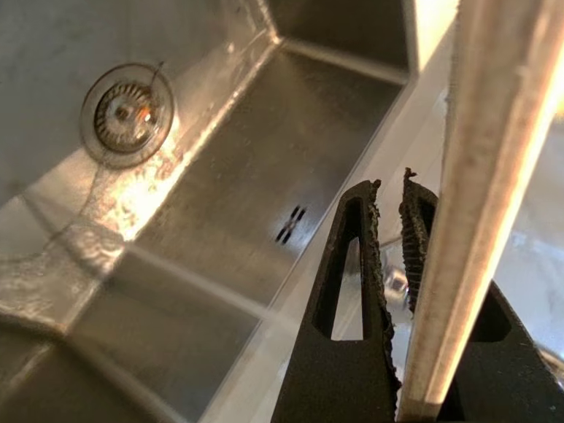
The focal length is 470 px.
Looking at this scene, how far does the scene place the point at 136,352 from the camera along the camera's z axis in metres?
0.506

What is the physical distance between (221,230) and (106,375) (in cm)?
18.8

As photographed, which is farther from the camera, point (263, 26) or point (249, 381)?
point (263, 26)

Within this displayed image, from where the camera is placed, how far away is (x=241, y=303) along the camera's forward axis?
0.506 meters

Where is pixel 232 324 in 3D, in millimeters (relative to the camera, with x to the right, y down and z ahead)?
(-51, 119, 498)

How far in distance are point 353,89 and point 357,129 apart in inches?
2.44

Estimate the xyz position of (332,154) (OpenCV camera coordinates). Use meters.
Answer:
(0.061, -0.067, 0.561)

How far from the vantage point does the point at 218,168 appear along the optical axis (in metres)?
0.585

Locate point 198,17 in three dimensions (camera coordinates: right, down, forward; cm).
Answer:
(-9.0, -21.0, 52.5)

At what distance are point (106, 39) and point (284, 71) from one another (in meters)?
0.242

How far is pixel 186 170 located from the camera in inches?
23.27

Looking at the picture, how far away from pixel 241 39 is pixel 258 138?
0.125 m

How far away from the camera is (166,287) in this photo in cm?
53.1

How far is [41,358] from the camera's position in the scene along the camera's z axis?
504mm

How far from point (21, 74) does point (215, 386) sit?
0.326 meters

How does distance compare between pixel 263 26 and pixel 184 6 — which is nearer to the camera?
pixel 184 6

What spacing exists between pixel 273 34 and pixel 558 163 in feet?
1.425

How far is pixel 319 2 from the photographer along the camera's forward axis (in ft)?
1.813

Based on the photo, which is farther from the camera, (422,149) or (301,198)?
(422,149)

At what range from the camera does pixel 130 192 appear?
545 mm

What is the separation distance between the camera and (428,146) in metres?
0.654
